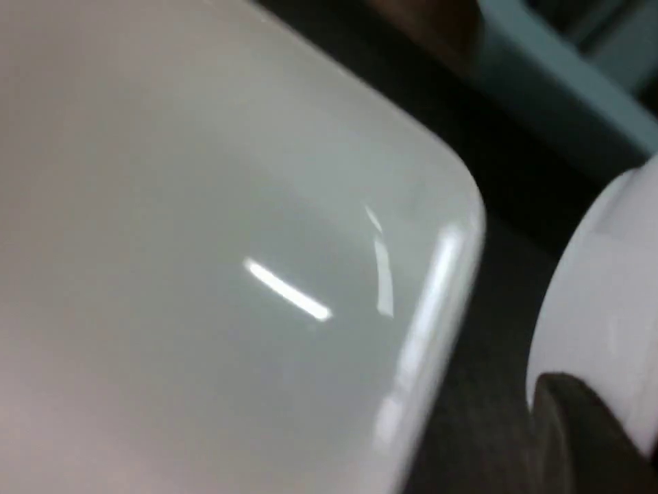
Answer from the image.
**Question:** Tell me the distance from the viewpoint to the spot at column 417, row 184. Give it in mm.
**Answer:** About 331 mm

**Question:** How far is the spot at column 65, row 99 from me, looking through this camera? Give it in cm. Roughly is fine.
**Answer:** About 31 cm

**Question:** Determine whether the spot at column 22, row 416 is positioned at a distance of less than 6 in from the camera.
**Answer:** No

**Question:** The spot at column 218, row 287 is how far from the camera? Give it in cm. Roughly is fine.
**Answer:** About 31 cm

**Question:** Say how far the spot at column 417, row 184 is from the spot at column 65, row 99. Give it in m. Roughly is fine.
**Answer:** About 0.18 m

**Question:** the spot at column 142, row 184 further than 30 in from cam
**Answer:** No

